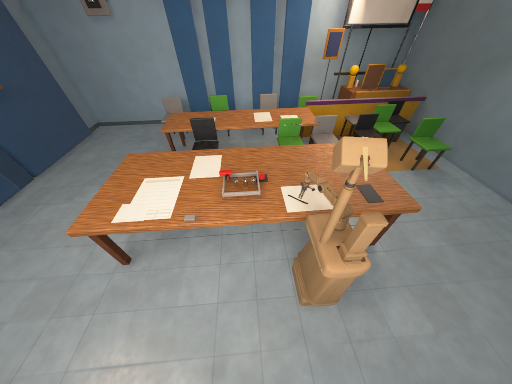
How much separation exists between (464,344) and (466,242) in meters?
1.29

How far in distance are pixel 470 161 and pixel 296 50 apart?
3.96m

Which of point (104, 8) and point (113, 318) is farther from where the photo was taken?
point (104, 8)

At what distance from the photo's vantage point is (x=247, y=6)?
355.7 centimetres

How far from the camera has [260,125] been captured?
3157 mm

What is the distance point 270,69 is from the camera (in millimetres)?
4122

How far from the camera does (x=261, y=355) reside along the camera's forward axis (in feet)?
5.03

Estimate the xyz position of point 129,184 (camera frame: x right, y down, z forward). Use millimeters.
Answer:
(-1379, -82, 1960)

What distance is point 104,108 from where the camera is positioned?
4626 mm

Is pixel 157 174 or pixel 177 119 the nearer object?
pixel 157 174

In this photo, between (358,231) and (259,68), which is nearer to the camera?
(358,231)

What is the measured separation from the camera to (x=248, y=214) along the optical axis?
64.59 inches

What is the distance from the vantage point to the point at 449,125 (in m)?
3.48

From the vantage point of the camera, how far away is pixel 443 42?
3491 mm

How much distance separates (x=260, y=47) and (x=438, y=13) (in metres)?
3.54

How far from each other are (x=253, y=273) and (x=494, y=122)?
14.411ft

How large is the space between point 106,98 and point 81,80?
52.0 centimetres

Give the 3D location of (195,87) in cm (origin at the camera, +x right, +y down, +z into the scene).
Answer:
(-143.2, -247.3, 425.6)

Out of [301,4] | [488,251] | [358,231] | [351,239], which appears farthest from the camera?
[301,4]

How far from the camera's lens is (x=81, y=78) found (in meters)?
4.15

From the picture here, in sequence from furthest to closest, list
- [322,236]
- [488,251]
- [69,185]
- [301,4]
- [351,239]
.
[301,4] > [69,185] > [488,251] > [322,236] > [351,239]

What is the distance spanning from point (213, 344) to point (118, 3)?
5686 millimetres

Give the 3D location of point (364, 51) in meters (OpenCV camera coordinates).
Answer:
(2.535, -3.282, 4.201)
